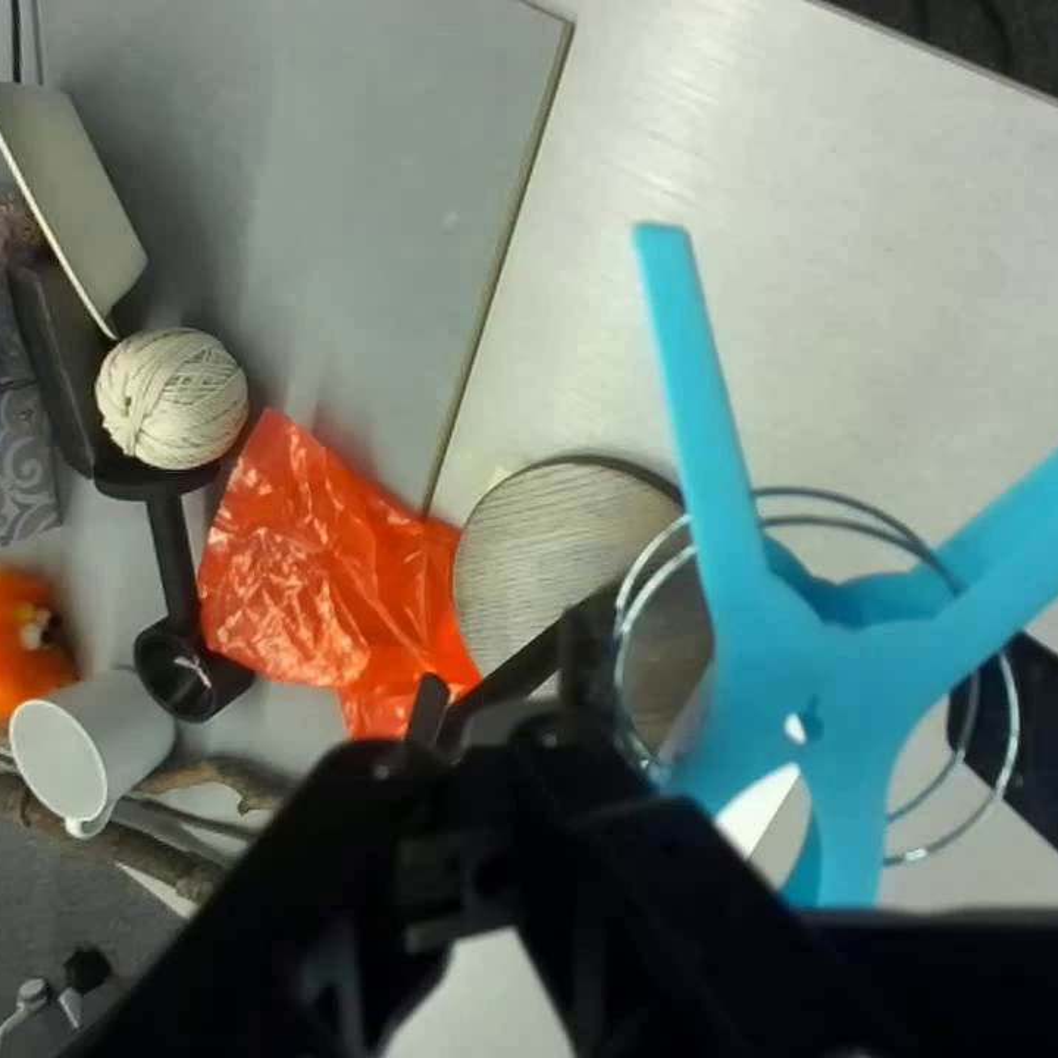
| the twine ball at pixel (169, 387)_width | 3.1in |
| the twine ball at pixel (169, 387) to the orange-red bag at pixel (325, 570) straight line | 5.2in |
